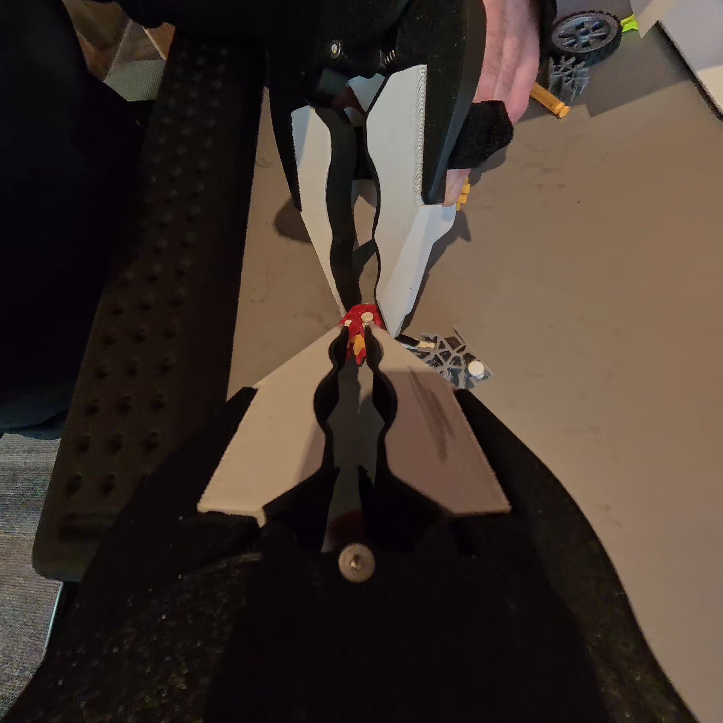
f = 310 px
<question>How far are point (216, 5) and the wheel at (585, 31) from each other?</question>
<answer>27.6cm.</answer>
<question>Along the viewing direction, how far away is point (216, 5)?</question>
<answer>25.0cm.</answer>
<question>Say the depth of the wheel at (585, 31).</question>
<answer>21.5cm.</answer>
<question>How far does the camera sit from point (699, 375)?</question>
<answer>14.2cm.</answer>
<question>Depth to point (76, 265), please.</question>
<answer>23.2cm.</answer>
<question>Determine the distance from point (711, 286) to point (18, 543).</question>
<answer>166.2cm.</answer>
<question>farther from camera: point (711, 286) or point (497, 484)?</question>
<answer>Point (711, 286).</answer>
